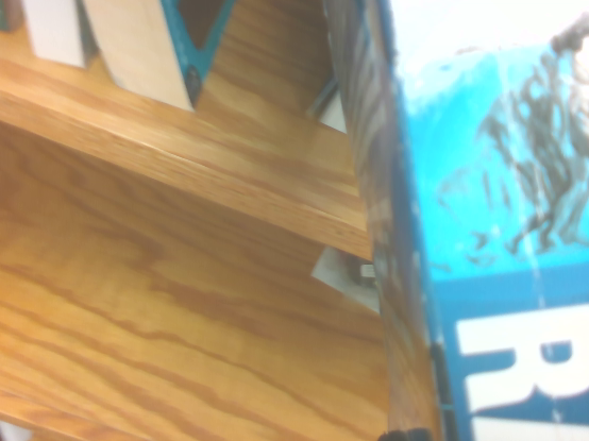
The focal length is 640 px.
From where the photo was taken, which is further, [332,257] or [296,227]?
[332,257]

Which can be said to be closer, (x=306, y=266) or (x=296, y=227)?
(x=296, y=227)

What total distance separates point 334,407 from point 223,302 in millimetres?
147

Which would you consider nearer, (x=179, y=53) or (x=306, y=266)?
(x=179, y=53)

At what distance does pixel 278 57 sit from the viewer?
0.350 m

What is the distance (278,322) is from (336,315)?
0.223 feet

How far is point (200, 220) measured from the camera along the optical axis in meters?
0.702

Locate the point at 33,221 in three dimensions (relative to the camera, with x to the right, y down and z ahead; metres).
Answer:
(-0.255, 0.001, 0.634)

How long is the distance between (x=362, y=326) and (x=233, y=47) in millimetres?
412

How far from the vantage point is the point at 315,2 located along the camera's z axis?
1.296 ft

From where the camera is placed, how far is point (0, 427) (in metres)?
0.818

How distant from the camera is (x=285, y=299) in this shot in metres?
0.676

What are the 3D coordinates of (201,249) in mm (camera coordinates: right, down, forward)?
(-98, 30, 679)

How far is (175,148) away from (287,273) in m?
0.426

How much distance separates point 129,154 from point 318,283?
17.43 inches

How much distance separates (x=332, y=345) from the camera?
659 mm

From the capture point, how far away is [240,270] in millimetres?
680

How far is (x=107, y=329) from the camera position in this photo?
0.589 metres

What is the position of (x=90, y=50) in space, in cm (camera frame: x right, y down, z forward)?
(-9.3, -7.8, 29.4)

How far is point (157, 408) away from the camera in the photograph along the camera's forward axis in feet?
1.831

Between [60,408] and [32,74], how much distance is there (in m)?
0.340
